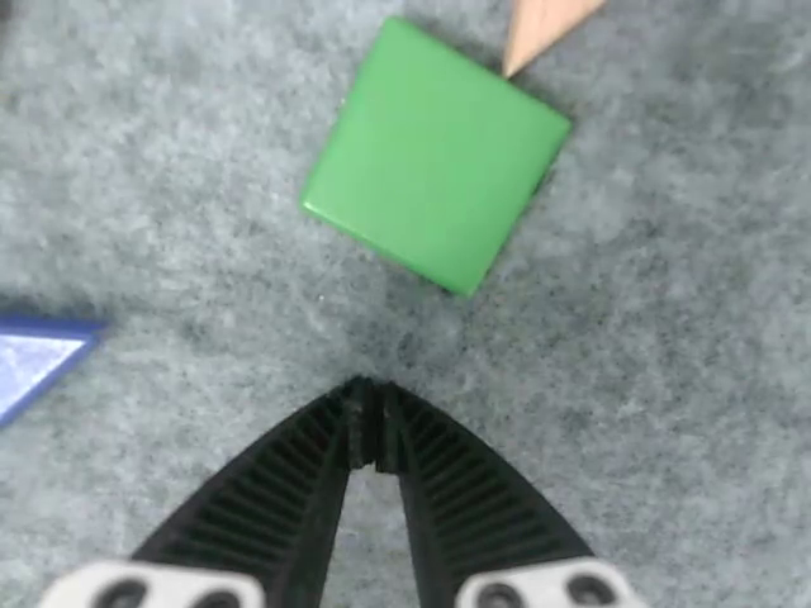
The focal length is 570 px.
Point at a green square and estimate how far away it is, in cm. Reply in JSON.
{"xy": [437, 152], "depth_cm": 9.6}
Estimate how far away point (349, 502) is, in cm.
12.1
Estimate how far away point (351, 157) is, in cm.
9.6
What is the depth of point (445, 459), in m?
0.097
